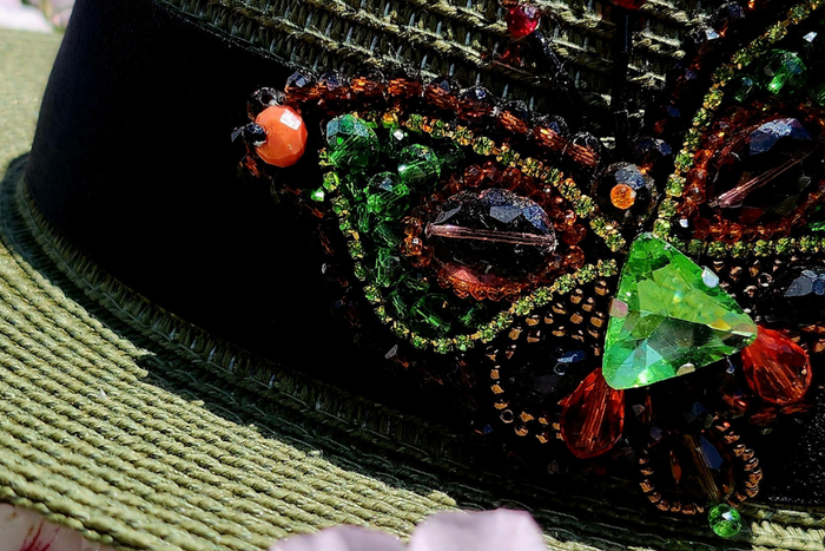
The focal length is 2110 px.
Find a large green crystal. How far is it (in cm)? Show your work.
Location: (668, 319)
Endpoints: (605, 380), (712, 276)
Size in pixels = sqrt((712 - 605)^2 + (380 - 276)^2) = 149 px
True size ≈ 2.2 cm
Depth = focal length * true size / size in pixels = 2110 * 2.2 / 149 = 31.2 cm
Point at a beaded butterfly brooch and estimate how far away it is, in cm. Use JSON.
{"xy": [639, 217], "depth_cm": 30.7}
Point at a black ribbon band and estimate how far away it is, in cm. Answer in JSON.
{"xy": [256, 282], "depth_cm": 33.1}
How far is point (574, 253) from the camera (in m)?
0.310
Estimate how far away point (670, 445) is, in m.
0.322
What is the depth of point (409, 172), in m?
0.312
